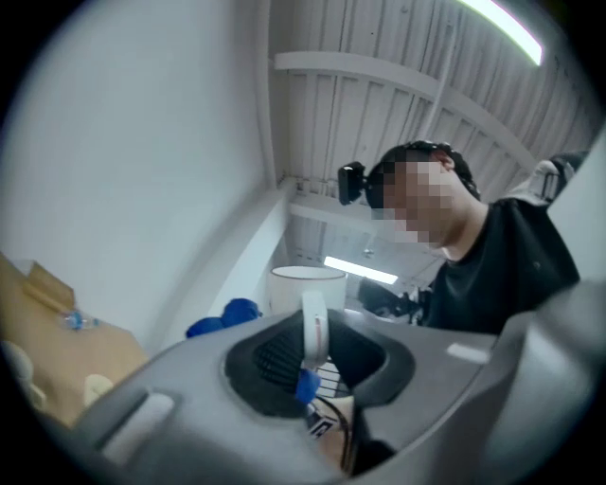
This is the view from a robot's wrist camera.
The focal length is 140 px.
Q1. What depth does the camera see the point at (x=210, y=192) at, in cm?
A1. I'd estimate 90.4 cm.

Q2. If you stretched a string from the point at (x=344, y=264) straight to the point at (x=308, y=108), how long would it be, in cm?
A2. Approximately 212.6 cm.

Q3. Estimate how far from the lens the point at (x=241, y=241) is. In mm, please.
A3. It's roughly 1185 mm from the lens.

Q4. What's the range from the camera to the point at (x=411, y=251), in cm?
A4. Somewhere near 222.8 cm.

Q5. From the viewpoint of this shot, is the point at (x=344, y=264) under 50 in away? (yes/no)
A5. No

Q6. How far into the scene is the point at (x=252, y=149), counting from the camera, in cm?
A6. It's 116.5 cm away.

